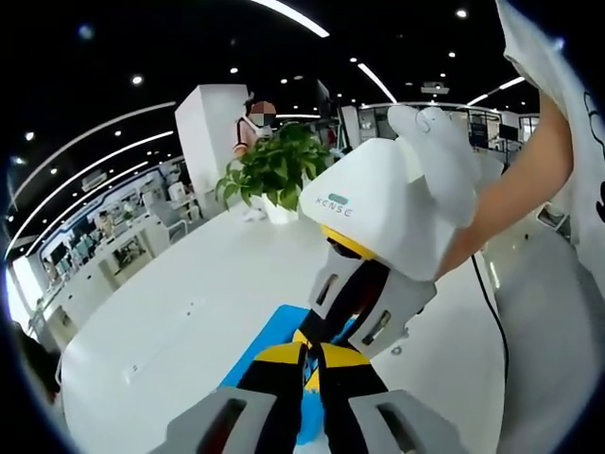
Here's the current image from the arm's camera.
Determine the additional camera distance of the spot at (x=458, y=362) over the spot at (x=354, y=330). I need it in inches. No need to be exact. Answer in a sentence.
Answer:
The gap is 2 in.
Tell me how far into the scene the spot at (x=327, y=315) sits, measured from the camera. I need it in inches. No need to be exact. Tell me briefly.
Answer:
Close to 6 in.
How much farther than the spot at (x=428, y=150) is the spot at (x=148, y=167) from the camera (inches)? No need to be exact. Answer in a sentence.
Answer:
The spot at (x=148, y=167) is 135 in farther back.
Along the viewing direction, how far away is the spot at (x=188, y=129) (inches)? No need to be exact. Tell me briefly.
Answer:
Roughly 89 in.
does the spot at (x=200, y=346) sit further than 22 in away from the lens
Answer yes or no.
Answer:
no
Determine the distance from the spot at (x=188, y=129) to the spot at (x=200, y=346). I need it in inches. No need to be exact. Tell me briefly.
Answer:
Estimated: 129 in.
